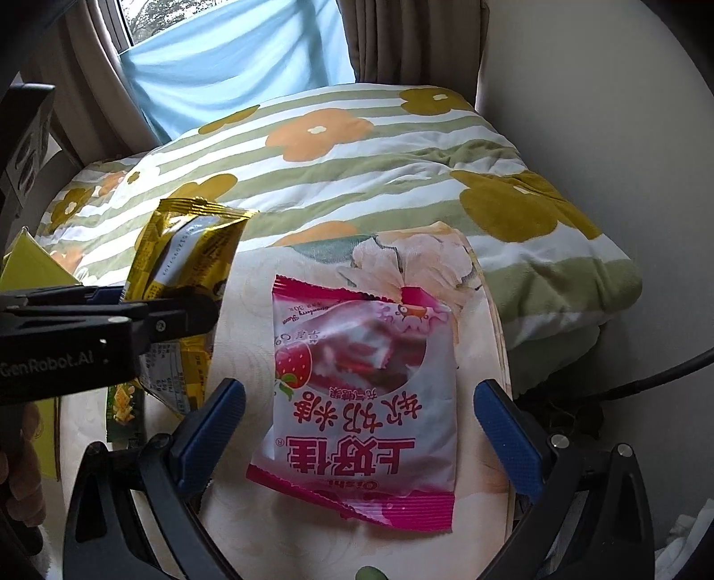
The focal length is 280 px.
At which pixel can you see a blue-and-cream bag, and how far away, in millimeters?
This image doesn't seem to have a blue-and-cream bag in it.
How far does the point at (538, 331) lie from the point of view of this shot?
The camera is separated from the point at (538, 331) by 295 mm.
